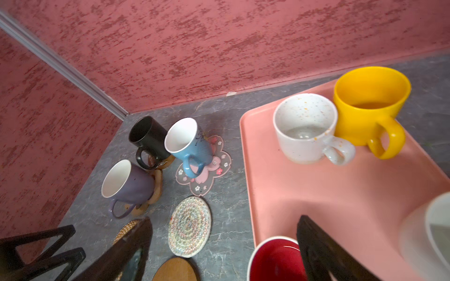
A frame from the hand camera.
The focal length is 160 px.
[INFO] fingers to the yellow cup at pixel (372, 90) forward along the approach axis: 19.5 centimetres
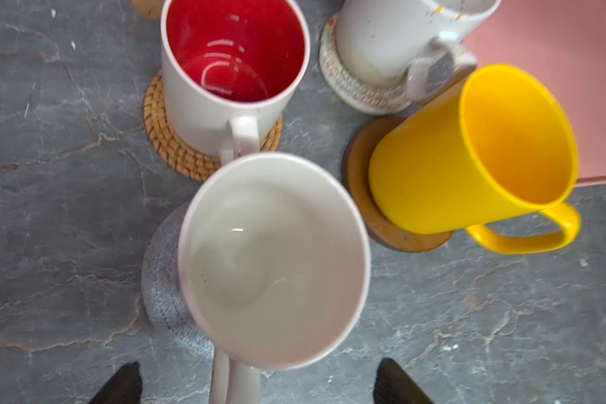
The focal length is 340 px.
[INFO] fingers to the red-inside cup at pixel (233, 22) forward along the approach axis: 18.6 centimetres
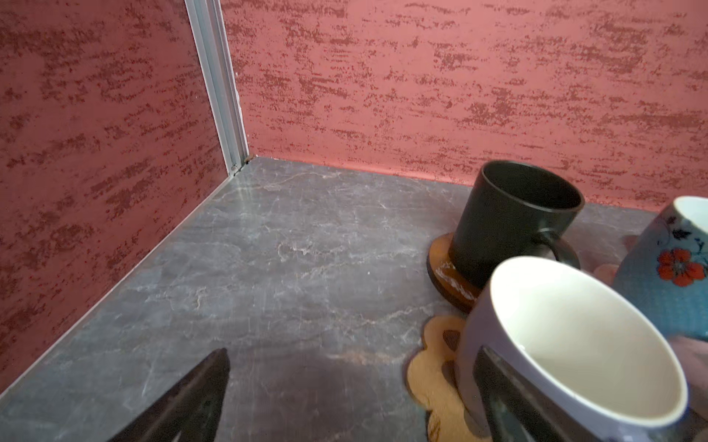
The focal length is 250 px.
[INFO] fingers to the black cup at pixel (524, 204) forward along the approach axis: 11.0 centimetres
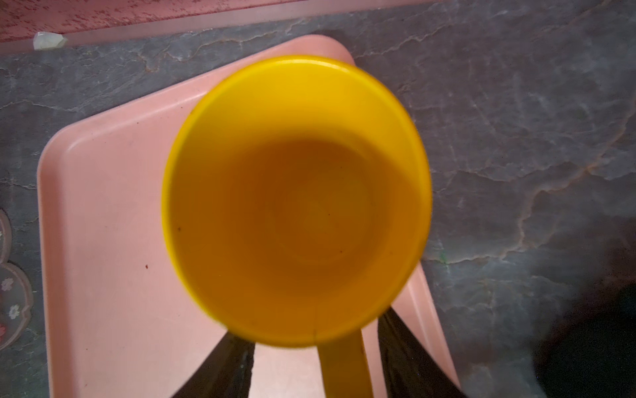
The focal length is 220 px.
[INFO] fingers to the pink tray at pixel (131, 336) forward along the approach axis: 4.4 centimetres
